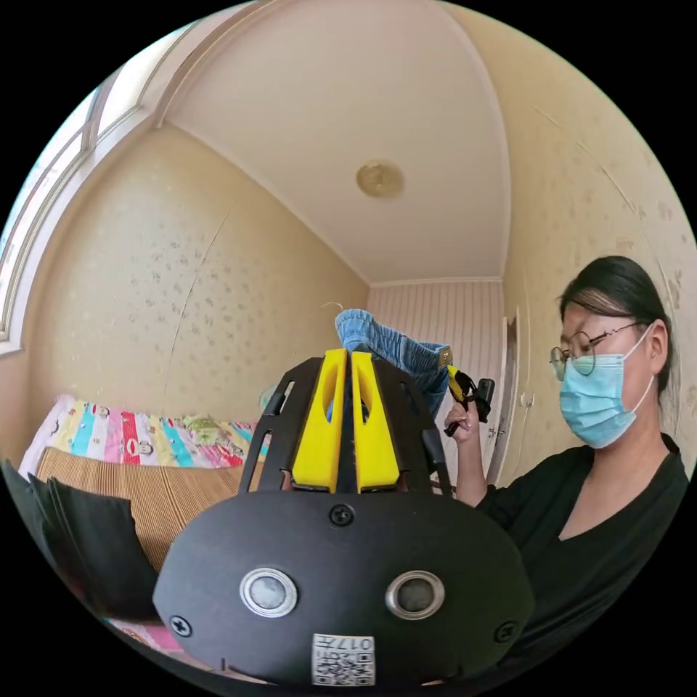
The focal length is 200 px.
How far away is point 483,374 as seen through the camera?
8.409 ft

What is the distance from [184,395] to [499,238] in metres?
3.783

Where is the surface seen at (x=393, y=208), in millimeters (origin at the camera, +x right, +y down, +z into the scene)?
(455, -1656, 1920)

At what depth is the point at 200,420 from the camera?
1.536m

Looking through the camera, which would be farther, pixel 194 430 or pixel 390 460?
pixel 194 430

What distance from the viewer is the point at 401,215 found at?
199.0cm

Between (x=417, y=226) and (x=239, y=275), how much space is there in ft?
6.920

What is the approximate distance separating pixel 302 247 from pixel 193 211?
143.9cm

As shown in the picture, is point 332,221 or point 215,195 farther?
point 332,221

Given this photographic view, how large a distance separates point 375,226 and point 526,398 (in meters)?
2.473

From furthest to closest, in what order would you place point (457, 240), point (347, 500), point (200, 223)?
1. point (457, 240)
2. point (200, 223)
3. point (347, 500)

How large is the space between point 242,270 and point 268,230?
61.4cm

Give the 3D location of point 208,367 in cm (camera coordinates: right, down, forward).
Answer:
(-140.7, 10.5, 170.3)

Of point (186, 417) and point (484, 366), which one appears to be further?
point (484, 366)

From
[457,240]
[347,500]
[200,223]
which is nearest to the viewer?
[347,500]

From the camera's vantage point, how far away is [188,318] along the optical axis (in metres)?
1.488

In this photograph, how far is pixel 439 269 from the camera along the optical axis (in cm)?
283.3

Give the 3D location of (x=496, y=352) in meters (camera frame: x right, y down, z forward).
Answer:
(2.093, -0.054, 2.528)

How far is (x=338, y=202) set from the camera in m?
1.981

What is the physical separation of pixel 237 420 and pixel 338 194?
276.4cm

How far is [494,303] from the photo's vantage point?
2.654 metres

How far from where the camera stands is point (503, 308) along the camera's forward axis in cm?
256.6

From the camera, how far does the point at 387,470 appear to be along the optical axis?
2.49 inches
